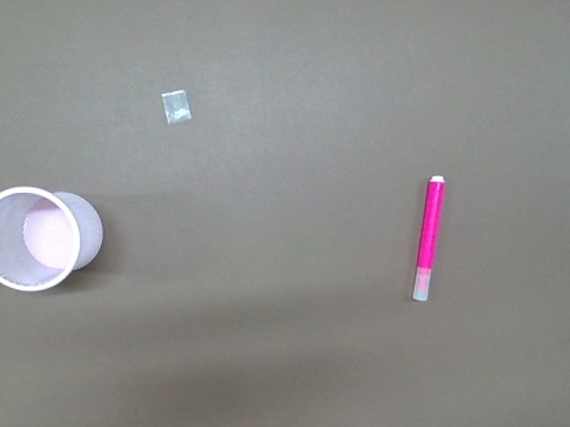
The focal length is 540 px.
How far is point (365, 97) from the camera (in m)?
0.538
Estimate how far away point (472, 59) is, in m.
0.535
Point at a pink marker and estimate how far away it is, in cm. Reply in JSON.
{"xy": [435, 185], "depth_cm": 54.8}
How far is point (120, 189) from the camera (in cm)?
54.6
